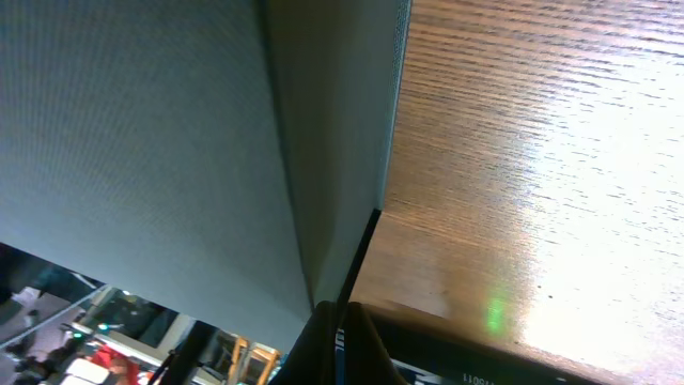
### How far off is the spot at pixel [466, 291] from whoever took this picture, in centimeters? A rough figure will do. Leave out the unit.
22

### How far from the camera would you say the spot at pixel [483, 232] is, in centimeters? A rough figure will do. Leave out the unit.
17

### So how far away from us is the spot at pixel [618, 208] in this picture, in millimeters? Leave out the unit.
133

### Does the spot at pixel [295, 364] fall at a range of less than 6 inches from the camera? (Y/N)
Y

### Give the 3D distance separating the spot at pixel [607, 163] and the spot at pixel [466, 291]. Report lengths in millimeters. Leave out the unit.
121

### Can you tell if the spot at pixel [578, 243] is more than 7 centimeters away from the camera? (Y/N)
Y

